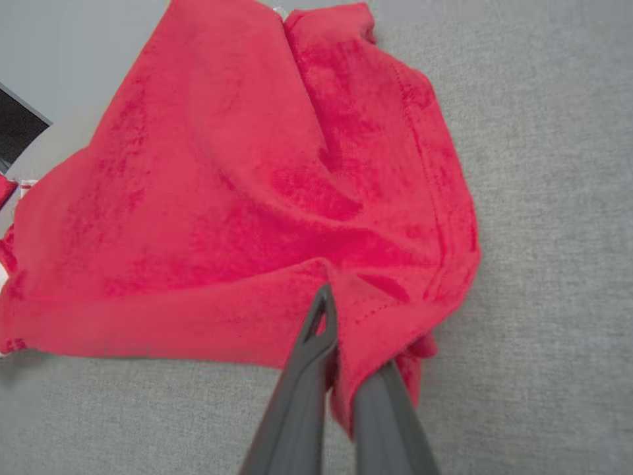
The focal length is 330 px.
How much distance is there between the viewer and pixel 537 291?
0.377ft

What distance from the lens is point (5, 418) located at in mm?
222

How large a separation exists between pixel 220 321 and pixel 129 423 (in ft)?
0.27

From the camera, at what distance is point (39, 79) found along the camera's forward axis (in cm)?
86.0

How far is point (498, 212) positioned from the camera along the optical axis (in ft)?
0.45

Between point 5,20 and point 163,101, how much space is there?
0.83 meters

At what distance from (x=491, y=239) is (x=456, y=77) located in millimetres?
108

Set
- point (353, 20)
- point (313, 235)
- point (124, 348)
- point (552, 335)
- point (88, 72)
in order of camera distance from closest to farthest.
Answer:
1. point (552, 335)
2. point (313, 235)
3. point (124, 348)
4. point (353, 20)
5. point (88, 72)

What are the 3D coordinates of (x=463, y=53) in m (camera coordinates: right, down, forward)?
(0.088, -0.110, 0.196)

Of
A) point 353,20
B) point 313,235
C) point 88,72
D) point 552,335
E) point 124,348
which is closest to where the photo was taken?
point 552,335

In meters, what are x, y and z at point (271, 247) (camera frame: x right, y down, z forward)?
(-0.023, 0.005, 0.167)

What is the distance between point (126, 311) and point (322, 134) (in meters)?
0.15

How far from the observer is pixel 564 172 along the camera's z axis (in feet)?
0.44

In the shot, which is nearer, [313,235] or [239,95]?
[313,235]

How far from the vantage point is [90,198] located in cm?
23.3

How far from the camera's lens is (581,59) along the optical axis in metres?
0.16

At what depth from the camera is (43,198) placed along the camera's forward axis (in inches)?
10.21

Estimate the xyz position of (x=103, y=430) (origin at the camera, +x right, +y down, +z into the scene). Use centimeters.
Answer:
(-12.0, 10.9, 17.8)

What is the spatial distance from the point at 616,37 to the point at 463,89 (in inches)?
3.07

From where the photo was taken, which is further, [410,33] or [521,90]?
[410,33]

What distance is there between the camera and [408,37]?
0.751ft

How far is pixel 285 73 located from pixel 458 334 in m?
0.17

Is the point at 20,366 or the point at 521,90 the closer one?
the point at 521,90
